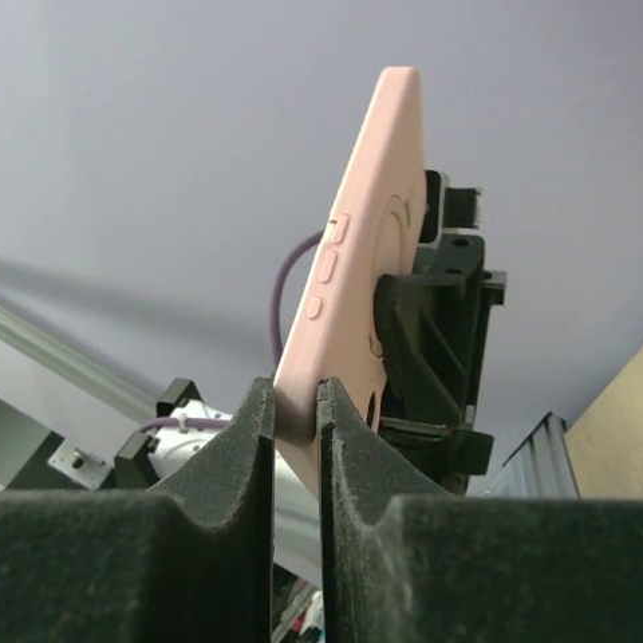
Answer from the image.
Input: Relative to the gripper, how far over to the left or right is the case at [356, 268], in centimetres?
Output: Around 1.6 centimeters right.
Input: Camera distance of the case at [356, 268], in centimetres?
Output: I'd say 16.3 centimeters.
